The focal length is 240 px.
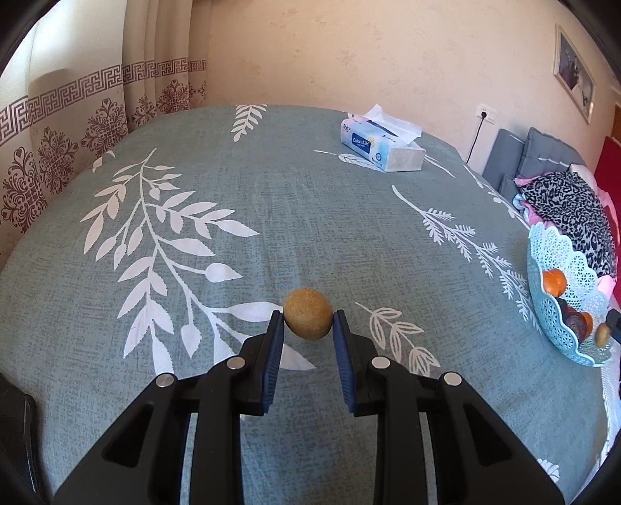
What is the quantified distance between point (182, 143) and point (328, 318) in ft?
1.22

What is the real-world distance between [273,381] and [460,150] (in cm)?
157.1

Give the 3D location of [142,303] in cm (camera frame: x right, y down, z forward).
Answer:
(-11.9, 3.4, 14.0)

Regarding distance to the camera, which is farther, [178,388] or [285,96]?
[285,96]

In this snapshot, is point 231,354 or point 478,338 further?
point 478,338

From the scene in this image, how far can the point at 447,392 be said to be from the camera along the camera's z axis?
0.06 meters

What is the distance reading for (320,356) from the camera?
5.42 inches

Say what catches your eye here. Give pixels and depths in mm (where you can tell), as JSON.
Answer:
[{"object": "round brown fruit", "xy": [307, 319], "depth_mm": 116}, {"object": "tissue box", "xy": [382, 146], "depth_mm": 306}, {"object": "basket", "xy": [581, 279]}]

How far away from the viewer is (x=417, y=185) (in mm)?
312

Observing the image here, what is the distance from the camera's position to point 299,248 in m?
0.20

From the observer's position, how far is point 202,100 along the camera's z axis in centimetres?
79.5

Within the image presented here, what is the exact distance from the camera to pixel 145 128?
35.4cm

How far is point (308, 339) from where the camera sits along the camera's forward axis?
0.12 meters

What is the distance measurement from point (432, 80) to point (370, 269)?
4.127 feet

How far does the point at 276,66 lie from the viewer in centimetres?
79.0

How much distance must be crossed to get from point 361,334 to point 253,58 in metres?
1.12

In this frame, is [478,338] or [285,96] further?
[285,96]

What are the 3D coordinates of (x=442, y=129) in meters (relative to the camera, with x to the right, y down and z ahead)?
(0.752, -0.711, 1.043)
